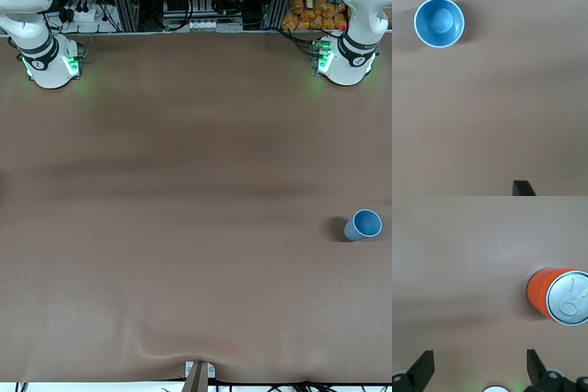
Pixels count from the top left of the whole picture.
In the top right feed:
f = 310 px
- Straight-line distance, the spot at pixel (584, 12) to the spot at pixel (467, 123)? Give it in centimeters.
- 31.2 cm
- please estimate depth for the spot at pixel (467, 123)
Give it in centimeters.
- 63.5 cm
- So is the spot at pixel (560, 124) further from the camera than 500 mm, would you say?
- yep
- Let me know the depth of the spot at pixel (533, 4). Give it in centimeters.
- 58.5 cm
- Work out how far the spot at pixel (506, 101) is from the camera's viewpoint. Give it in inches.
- 24.9 in
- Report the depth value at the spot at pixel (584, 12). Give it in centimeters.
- 60.4 cm
